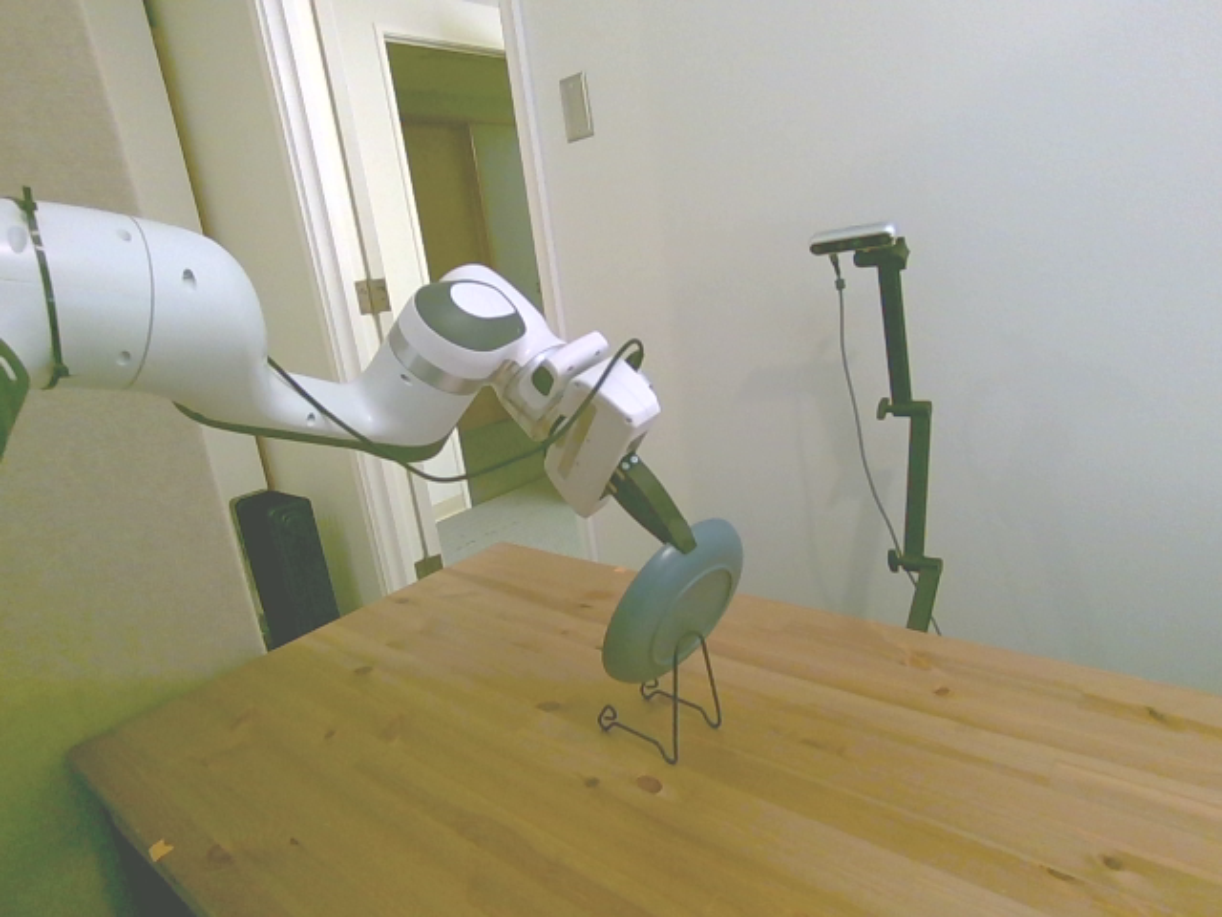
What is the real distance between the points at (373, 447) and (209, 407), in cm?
16.4
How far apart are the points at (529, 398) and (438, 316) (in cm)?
11.4
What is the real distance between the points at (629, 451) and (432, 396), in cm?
18.2
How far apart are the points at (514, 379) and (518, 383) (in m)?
0.005
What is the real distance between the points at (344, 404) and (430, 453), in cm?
9.3
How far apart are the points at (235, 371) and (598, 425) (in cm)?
28.9
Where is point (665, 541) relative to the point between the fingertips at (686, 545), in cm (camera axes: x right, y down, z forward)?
-1.9, -0.3, 0.3
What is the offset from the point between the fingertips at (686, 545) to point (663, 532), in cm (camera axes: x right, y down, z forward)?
-2.1, -1.3, -0.3
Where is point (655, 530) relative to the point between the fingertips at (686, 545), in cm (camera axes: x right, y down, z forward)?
-2.8, -1.3, 0.5
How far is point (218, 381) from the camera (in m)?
0.504
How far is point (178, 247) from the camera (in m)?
0.460
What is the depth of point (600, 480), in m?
0.713
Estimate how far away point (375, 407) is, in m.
0.666
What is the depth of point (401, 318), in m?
0.638
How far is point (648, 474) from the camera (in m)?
0.691
